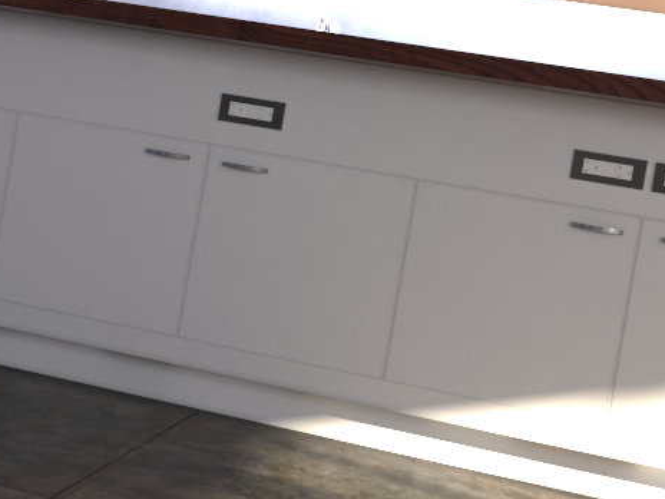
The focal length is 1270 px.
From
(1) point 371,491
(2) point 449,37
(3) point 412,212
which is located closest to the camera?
(1) point 371,491

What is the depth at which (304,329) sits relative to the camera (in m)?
3.09

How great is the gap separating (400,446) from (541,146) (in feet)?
2.60

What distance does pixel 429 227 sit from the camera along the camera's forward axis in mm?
3026

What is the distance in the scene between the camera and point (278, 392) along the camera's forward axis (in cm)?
316

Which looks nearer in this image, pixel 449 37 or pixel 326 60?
pixel 326 60

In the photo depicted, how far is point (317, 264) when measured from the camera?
3.08 m

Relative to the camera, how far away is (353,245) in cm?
306

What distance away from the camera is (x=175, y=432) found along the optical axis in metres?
2.90

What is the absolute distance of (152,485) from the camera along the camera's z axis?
243cm

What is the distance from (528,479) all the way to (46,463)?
119 centimetres

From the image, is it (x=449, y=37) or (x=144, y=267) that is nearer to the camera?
(x=144, y=267)

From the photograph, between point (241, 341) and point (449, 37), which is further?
point (449, 37)

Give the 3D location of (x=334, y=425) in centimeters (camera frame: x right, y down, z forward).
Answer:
(0, 43, 314)

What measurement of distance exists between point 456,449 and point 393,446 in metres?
0.15

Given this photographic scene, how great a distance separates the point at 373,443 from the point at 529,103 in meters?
0.90

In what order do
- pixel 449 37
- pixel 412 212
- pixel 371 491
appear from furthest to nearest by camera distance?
pixel 449 37 > pixel 412 212 > pixel 371 491

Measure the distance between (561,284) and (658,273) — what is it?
22cm

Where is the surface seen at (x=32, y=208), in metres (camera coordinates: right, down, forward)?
(-0.77, -0.10, 3.19)

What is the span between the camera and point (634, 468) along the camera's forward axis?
303 cm

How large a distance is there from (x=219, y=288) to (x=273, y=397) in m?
0.30

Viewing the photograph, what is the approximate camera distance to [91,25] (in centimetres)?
315

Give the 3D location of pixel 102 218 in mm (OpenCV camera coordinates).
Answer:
(-579, -77, 3164)
